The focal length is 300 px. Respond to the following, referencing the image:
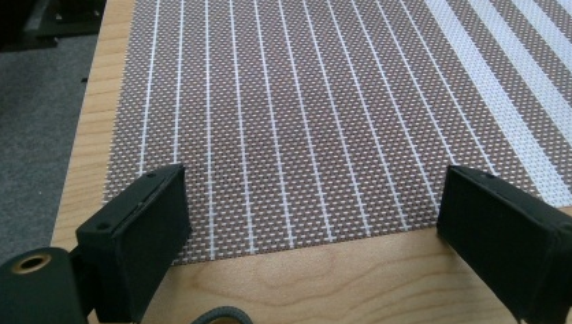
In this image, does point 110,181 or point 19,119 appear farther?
point 19,119

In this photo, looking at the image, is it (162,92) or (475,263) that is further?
(162,92)

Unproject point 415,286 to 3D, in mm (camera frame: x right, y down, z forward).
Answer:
(40, 38, 91)

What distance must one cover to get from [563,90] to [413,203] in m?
0.090

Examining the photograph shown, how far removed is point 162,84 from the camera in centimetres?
13.2

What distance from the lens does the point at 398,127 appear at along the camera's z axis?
118 millimetres

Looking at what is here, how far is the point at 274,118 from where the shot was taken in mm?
122

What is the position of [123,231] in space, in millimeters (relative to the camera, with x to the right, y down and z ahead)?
(-33, 14, 60)

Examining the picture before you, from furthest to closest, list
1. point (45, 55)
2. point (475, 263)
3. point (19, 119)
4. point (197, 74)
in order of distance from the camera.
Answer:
point (45, 55) → point (19, 119) → point (197, 74) → point (475, 263)

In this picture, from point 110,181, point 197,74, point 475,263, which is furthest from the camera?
point 197,74

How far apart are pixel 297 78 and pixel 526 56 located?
107 millimetres

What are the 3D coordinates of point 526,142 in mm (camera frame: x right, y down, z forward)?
(93, -7, 114)

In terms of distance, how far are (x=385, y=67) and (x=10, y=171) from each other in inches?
39.36

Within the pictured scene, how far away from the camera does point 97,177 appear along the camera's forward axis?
11.1 cm

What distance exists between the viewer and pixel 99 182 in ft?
0.361

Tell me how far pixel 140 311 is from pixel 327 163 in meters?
0.074

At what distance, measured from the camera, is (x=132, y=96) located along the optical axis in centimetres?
12.9

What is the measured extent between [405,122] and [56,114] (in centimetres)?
103.9

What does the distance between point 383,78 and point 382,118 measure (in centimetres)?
2.2

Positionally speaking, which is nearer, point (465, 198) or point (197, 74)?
point (465, 198)

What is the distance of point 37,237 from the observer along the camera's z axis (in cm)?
69.0

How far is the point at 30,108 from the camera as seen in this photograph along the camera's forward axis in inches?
34.31

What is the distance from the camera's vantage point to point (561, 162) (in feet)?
0.360
